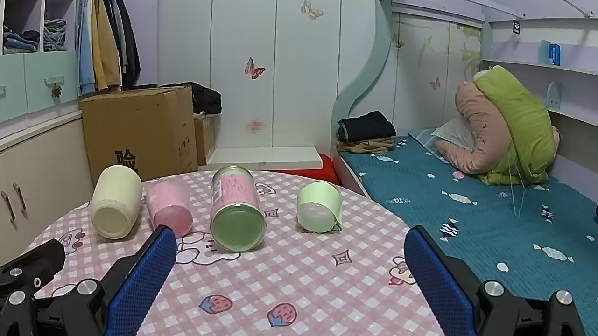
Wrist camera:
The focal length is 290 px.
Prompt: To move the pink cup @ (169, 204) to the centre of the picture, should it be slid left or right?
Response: right

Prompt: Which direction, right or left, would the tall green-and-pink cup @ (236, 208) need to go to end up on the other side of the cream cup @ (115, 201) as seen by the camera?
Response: left

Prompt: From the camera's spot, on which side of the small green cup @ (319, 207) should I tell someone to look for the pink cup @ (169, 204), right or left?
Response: left

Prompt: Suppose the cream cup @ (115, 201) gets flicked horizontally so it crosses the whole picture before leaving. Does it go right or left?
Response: right

